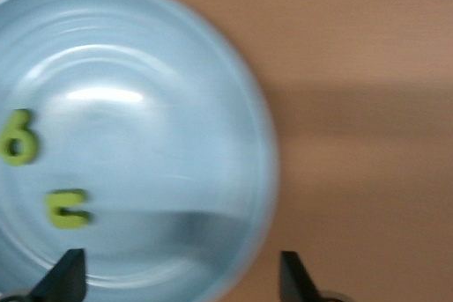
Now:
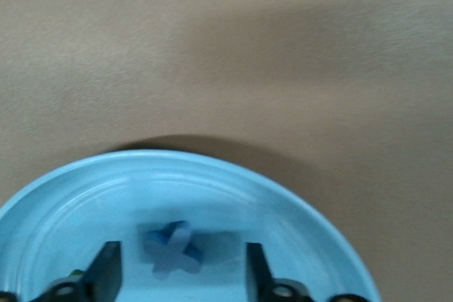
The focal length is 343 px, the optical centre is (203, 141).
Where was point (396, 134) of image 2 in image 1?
[302, 10]
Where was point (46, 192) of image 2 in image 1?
[9, 18]
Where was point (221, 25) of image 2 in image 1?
out of view
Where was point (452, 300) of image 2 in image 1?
[340, 166]
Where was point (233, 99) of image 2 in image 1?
out of view
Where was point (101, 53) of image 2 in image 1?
out of view
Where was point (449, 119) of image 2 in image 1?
[343, 2]
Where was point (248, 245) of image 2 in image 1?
on the gripper
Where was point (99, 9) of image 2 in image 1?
out of view
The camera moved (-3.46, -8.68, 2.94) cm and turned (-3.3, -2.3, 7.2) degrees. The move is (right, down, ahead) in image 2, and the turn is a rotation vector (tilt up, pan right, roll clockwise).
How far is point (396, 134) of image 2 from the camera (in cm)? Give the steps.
Same point in image 1: (302, 10)
Lens distortion: small
Without the rotation = (302, 10) rotated by (3.3, 2.3, -7.2) degrees = (301, -28)
Parallax in y = -28 − 134 = -162 px
Pixels from centre = -28 − 141 = -169 px
Depth = (focal length × move down − pixels from centre × move ahead) / parallax = (343 × (-8.68) − (-169) × 2.94) / (-162) = (-2977.24 − (-496.86)) / (-162) = -2480.38 / (-162) = 15.3 cm
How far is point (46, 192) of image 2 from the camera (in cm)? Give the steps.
Same point in image 1: (9, 18)
Lens distortion: small
Without the rotation = (9, 18) rotated by (3.3, 2.3, -7.2) degrees = (8, 23)
Parallax in y = 23 − 192 = -169 px
Pixels from centre = 23 − 141 = -118 px
Depth = (focal length × move down − pixels from centre × move ahead) / parallax = (343 × (-8.68) − (-118) × 2.94) / (-169) = (-2977.24 − (-346.92)) / (-169) = -2630.32 / (-169) = 15.6 cm
